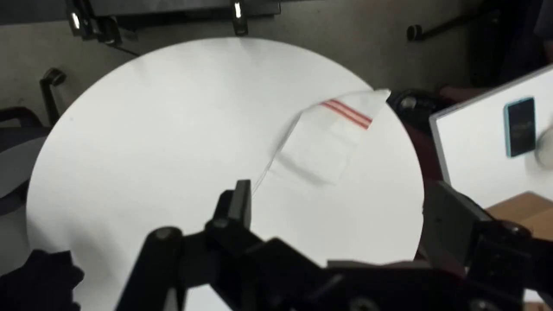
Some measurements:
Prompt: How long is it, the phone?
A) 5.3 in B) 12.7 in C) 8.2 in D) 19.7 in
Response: A

